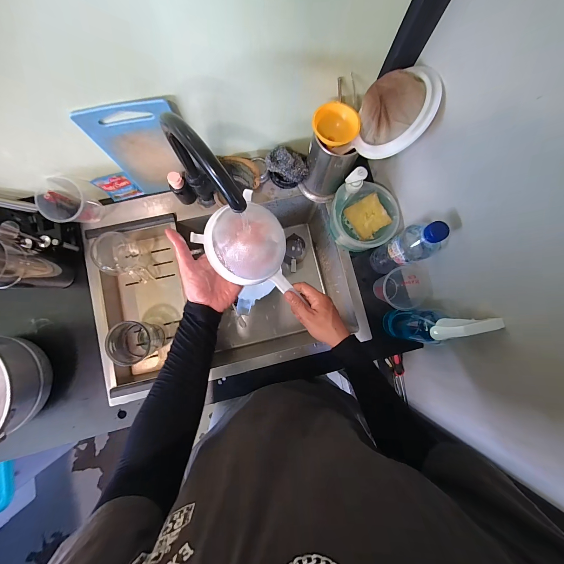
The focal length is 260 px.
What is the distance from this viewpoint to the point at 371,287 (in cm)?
62.4

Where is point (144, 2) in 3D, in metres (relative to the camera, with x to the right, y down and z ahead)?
(-0.303, -0.618, 0.573)

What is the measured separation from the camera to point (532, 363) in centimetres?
34.6

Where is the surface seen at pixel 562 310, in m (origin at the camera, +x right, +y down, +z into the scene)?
(0.318, 0.033, 0.294)

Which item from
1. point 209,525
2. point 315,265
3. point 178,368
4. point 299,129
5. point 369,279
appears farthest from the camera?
point 315,265

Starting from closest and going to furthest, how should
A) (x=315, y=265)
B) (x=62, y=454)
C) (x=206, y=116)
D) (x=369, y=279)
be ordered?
(x=206, y=116), (x=369, y=279), (x=315, y=265), (x=62, y=454)

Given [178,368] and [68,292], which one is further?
[68,292]

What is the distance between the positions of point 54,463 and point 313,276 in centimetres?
170.3

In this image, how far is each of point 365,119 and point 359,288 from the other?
34.2 centimetres

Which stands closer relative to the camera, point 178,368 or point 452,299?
point 178,368

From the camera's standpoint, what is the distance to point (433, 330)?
1.321 ft

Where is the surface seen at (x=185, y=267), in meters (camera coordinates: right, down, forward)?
(-0.148, -0.022, 0.398)

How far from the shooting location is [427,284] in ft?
1.724

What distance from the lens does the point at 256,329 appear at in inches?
32.38

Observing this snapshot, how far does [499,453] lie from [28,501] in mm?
2004

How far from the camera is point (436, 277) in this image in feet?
1.630

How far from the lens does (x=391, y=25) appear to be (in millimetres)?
373

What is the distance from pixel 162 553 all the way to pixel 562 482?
496 millimetres

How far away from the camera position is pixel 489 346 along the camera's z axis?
421 millimetres

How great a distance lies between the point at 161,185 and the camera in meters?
0.610

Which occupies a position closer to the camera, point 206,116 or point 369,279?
point 206,116

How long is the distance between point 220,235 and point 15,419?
0.508 metres

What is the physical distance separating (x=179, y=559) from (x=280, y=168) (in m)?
0.578
